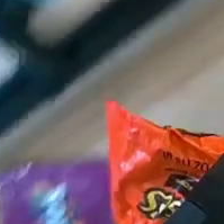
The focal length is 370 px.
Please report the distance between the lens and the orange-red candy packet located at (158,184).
about 113 mm
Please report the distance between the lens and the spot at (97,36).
about 210 mm
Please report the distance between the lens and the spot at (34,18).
about 216 mm
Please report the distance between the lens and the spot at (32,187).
about 233 mm
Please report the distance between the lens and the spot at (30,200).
about 232 mm
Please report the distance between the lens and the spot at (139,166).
about 116 mm
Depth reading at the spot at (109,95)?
about 219 mm
